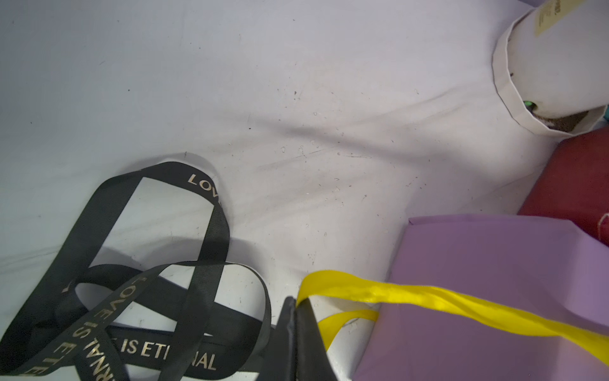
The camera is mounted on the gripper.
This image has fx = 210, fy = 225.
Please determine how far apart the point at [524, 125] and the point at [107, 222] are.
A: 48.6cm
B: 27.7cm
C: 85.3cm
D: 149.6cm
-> A
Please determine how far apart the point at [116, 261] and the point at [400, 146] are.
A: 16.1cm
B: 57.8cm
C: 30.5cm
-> C
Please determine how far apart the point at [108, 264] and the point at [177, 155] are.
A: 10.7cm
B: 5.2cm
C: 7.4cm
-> A
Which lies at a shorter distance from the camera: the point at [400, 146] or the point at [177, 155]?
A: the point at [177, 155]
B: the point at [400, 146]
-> A
